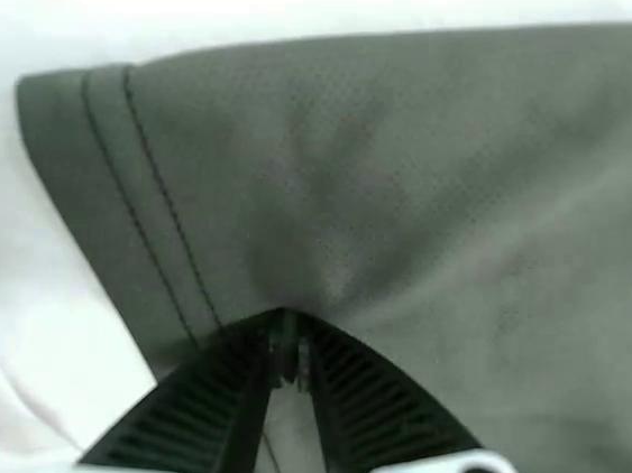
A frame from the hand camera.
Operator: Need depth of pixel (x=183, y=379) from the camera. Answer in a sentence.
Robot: Pixel (x=183, y=379) sits about 9.7 cm away.
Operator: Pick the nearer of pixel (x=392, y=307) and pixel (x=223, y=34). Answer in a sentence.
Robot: Pixel (x=223, y=34) is nearer the lens.
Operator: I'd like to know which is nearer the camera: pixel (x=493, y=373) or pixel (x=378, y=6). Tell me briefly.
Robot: Closer: pixel (x=378, y=6)
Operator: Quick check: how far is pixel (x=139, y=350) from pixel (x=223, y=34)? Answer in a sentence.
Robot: That's roughly 7.6 cm.
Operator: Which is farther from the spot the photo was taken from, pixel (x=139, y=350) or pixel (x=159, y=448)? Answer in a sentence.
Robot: I'd go with pixel (x=139, y=350).
